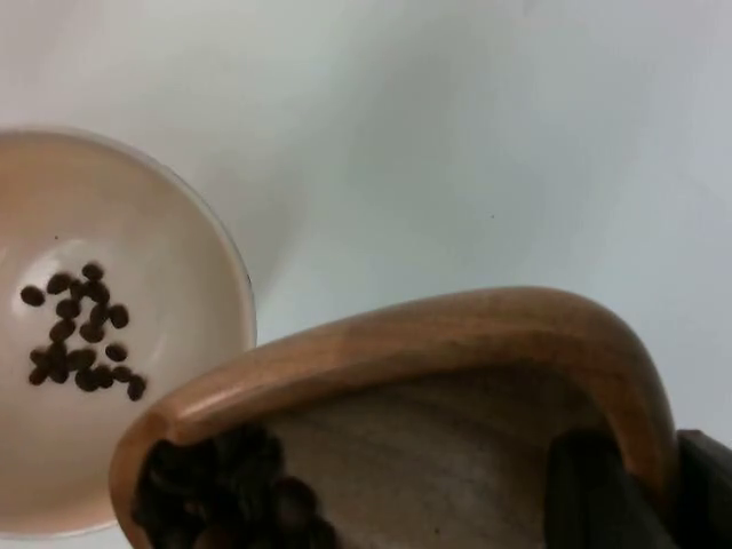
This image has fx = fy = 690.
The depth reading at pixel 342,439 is 130 millimetres.
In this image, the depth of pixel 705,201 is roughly 393 millimetres.
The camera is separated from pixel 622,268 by 388 millimetres.
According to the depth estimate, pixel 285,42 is 382 millimetres from the camera.
